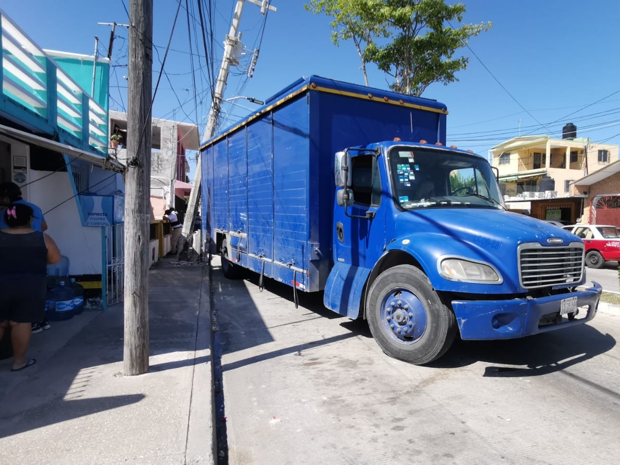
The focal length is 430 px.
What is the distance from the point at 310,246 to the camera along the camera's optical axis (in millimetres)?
6007

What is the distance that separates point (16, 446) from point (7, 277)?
1.93 metres

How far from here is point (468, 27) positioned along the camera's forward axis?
12.6 metres

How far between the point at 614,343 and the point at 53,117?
8.18m

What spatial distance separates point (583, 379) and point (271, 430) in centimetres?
316

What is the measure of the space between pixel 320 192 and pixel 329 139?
0.75 m

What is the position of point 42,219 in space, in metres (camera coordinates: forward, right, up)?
(5.31, -3.14, 0.15)

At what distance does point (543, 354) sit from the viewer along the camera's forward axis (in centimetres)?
497

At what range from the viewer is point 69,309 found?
21.1 ft

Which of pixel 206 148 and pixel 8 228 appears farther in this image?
pixel 206 148

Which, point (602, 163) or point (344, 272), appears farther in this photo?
point (602, 163)

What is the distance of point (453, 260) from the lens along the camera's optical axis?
13.8 ft

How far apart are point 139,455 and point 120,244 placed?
5668 millimetres

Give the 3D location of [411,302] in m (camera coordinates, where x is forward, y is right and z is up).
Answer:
(4.58, 1.09, -0.75)

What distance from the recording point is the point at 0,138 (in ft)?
19.6

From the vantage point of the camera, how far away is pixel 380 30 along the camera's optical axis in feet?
42.4

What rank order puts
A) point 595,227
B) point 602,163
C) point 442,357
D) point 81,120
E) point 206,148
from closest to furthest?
point 442,357, point 81,120, point 206,148, point 595,227, point 602,163

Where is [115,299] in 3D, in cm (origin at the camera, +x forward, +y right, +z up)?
(765, -333, -115)

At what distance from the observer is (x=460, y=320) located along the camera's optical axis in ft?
13.5

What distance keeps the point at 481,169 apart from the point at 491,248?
6.37 feet

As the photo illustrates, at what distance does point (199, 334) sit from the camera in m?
5.78

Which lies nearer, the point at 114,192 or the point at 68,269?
the point at 68,269

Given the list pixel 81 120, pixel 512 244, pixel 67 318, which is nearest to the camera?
pixel 512 244
